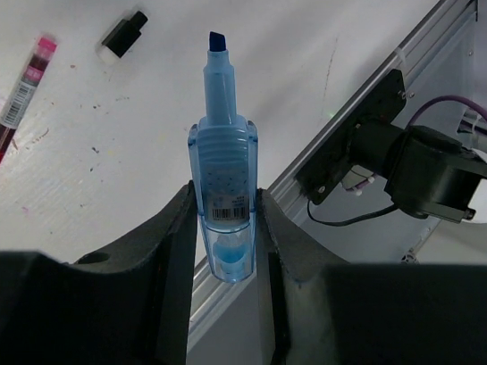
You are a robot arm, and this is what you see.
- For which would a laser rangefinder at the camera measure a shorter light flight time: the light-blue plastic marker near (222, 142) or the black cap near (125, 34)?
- the light-blue plastic marker
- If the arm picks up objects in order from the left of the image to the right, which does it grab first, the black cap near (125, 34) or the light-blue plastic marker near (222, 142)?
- the black cap
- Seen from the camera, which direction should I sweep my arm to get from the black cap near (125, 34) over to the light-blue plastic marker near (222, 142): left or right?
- right
